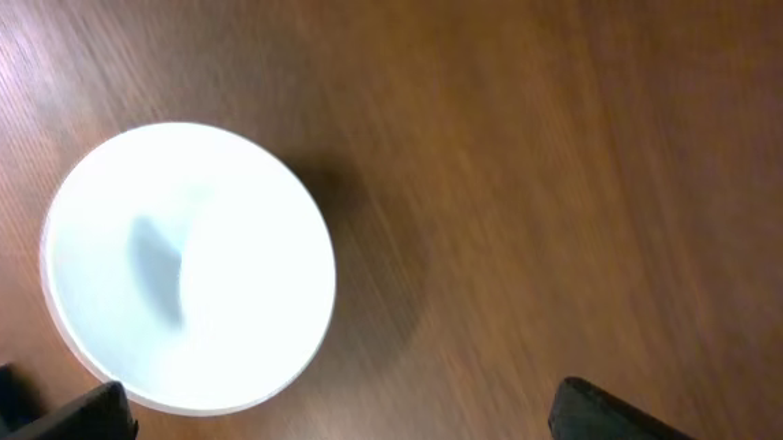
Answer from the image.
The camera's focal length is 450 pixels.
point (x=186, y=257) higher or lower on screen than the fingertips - higher
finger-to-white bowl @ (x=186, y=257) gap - 15.2 cm
